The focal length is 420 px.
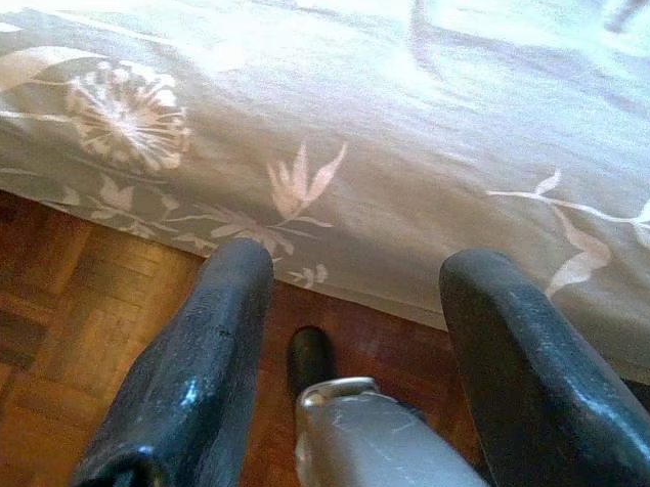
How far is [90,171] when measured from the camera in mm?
318

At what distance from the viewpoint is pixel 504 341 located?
0.07 metres

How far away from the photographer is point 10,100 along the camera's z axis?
27.7 centimetres

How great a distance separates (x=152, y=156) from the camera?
0.916 feet

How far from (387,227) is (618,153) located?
0.14 meters

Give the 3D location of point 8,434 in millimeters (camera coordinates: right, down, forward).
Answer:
(-497, 300, 642)

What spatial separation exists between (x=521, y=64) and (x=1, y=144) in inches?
14.69

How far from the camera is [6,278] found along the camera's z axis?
67.7 centimetres

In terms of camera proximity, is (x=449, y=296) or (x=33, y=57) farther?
(x=33, y=57)

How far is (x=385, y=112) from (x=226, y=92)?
10.0 centimetres

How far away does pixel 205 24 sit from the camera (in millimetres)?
259

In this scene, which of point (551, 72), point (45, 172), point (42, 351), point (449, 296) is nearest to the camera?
point (449, 296)

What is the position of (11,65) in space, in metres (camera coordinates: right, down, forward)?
(-0.205, -0.116, 0.267)

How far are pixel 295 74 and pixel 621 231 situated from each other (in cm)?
22.1

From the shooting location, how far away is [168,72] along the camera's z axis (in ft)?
0.85

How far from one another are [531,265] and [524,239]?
0.061 ft

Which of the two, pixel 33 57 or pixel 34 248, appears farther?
pixel 34 248

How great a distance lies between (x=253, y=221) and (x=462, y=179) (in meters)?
0.16

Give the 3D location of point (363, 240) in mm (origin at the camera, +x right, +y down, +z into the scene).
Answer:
(26, -2, 282)

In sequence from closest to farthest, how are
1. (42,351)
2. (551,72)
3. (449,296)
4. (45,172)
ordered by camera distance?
1. (449,296)
2. (551,72)
3. (45,172)
4. (42,351)

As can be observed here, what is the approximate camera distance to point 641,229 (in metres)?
0.24

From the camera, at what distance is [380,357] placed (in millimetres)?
665

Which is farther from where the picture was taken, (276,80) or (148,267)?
(148,267)
